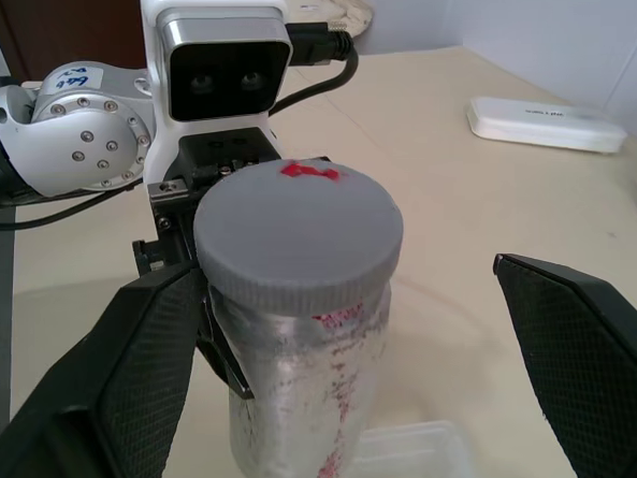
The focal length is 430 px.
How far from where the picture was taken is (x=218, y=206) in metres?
0.104

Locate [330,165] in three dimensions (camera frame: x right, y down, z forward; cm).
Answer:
(0.3, -2.0, 11.9)

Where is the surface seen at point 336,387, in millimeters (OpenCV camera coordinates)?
(5, 39, 112)

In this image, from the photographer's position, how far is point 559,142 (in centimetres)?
56.6

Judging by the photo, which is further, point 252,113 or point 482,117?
point 482,117

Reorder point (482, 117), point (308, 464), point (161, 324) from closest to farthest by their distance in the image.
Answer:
1. point (161, 324)
2. point (308, 464)
3. point (482, 117)

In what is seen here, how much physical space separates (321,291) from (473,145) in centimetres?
52.9

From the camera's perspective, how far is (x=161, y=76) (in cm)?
14.6

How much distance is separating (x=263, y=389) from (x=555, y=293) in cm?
7.3

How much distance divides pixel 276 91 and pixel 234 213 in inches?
3.44

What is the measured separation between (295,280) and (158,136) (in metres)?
0.133

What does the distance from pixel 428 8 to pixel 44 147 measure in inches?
35.38

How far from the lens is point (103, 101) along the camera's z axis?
0.218 m

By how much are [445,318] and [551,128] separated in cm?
37.1

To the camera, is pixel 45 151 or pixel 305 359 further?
pixel 45 151

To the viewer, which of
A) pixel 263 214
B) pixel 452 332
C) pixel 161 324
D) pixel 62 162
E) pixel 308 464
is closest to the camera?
pixel 161 324

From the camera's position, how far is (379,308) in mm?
106

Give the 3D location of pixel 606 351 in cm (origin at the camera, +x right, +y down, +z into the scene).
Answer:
(4.5, 1.8, 6.6)

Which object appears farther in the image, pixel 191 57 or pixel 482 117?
pixel 482 117

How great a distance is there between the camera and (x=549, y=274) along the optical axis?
3.28 inches

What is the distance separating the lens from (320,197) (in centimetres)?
10.8

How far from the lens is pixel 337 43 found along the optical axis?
0.557 feet

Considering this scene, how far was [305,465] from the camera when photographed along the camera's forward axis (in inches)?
5.12
